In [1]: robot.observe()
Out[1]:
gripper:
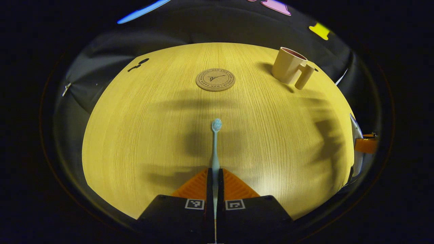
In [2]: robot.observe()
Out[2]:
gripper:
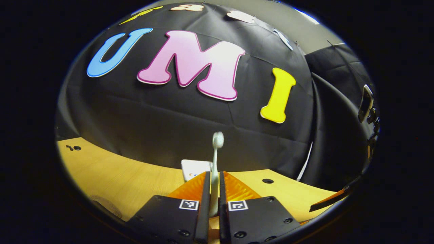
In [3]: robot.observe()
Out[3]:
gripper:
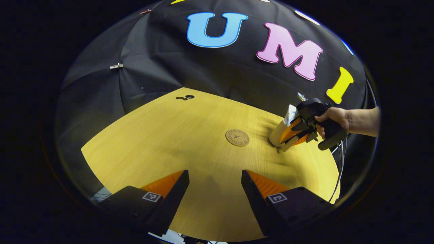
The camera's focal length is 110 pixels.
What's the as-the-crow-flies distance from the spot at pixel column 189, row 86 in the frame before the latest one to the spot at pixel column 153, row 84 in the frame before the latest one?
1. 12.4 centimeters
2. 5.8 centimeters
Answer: 1.
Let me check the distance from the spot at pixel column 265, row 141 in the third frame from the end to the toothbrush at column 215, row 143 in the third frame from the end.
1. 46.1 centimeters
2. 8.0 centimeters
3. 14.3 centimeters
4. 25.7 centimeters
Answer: 2.
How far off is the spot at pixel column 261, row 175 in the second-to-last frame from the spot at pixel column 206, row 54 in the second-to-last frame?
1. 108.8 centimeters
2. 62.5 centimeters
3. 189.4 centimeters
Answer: 2.
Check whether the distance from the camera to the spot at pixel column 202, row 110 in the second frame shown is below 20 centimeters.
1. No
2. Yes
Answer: 1.
